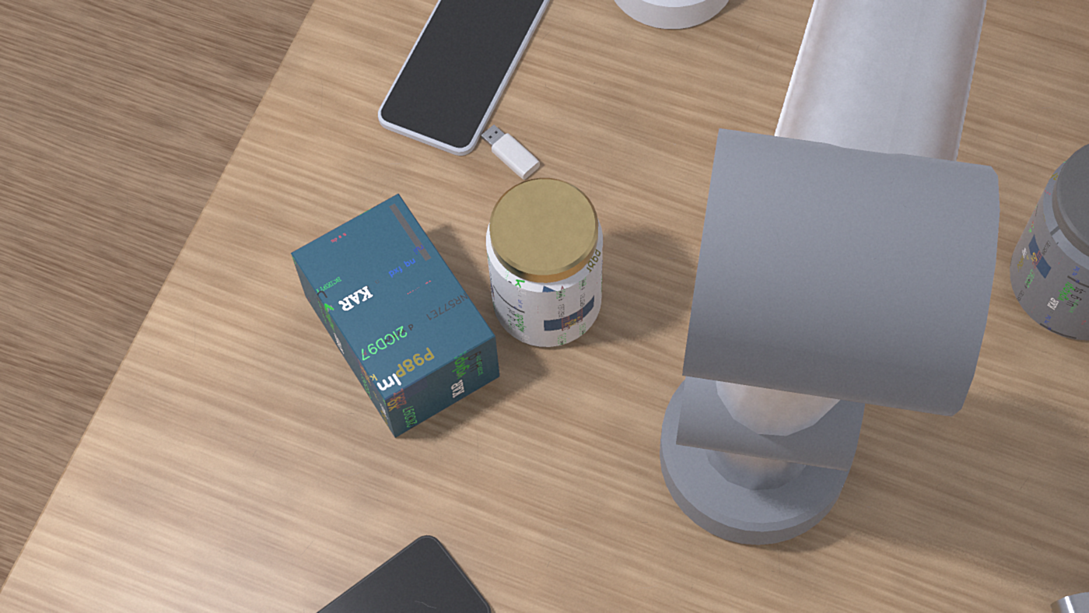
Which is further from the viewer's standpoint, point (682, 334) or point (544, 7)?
point (544, 7)

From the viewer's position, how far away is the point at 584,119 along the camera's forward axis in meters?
1.20

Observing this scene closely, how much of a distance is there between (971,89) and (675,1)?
0.695ft

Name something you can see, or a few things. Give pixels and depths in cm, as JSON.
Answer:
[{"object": "box", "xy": [397, 314], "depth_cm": 107.3}, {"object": "plug", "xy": [511, 152], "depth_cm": 118.5}]

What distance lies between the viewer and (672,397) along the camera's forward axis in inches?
42.70

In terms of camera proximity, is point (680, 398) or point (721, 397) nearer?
point (721, 397)

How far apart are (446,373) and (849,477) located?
258 mm

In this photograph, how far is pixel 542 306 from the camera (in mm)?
1071

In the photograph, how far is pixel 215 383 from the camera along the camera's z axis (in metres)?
1.13

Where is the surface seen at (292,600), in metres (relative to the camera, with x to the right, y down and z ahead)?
(-0.153, 0.178, 1.069)

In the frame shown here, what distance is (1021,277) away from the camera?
1.12 meters

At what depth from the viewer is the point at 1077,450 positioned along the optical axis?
1.10 m

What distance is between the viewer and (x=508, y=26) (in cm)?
122.7

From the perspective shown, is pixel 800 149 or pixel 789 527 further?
pixel 789 527

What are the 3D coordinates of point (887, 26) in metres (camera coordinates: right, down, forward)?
(0.130, -0.106, 0.666)

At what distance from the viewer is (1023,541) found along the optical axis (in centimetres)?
107.5

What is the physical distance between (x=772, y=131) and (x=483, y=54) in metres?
0.21

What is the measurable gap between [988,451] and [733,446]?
0.718 feet
